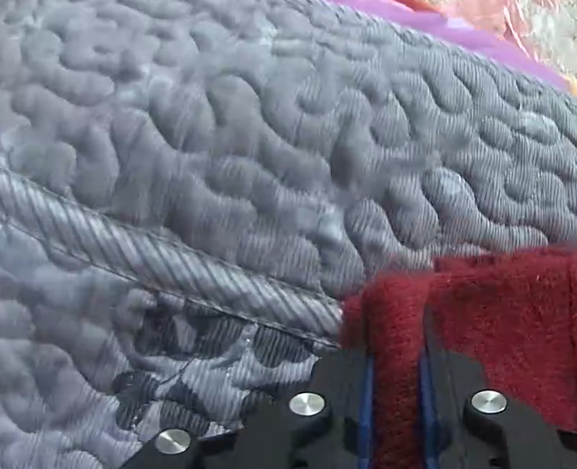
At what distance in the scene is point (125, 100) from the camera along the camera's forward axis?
0.157 meters

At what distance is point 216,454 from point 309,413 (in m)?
0.020

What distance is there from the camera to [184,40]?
17.5 cm

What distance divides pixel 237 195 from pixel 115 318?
0.205ft

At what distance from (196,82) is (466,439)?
152 mm

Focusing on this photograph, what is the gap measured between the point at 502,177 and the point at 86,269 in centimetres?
17.6

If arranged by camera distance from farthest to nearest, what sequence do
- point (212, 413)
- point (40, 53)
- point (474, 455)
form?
point (40, 53), point (212, 413), point (474, 455)

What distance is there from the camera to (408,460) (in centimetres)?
9.1

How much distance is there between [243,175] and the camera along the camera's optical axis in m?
0.157

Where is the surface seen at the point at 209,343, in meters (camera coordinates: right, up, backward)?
(-0.029, -0.037, -0.147)

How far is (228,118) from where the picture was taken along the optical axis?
0.159 meters

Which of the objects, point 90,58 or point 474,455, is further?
point 90,58

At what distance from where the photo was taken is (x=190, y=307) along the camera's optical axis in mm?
149

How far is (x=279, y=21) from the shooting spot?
7.35 inches

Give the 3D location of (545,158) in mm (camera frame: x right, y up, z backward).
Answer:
(121, 36, -179)

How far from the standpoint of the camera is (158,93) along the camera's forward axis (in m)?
0.160

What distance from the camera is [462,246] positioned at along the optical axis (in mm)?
169

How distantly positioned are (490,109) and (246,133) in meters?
0.117

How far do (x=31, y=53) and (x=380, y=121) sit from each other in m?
0.165

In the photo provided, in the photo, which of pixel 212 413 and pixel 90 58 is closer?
pixel 212 413

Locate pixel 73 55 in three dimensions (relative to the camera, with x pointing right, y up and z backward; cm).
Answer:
(-10.0, 7.5, -16.6)

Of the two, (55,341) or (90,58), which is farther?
(90,58)

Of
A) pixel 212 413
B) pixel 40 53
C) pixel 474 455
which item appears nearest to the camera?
pixel 474 455
